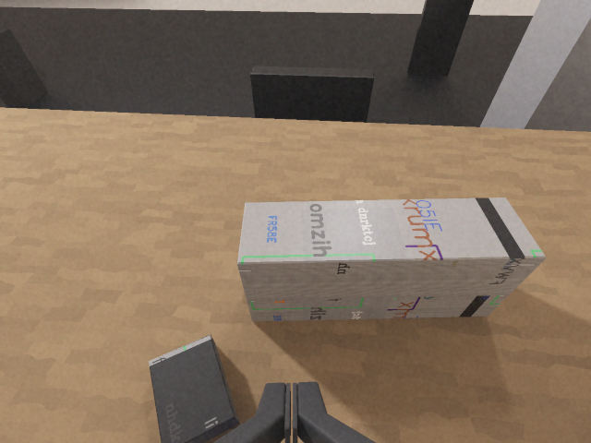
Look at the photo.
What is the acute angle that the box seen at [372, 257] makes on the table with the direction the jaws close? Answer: 0°
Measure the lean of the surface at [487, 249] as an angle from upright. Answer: 90°
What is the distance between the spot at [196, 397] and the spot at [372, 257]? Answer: 129 millimetres
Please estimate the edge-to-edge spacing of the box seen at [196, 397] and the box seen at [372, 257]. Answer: 29 millimetres
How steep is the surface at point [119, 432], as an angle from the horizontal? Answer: 0°
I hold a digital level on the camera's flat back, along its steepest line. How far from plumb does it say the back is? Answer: 48°
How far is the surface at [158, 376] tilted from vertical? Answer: 90°
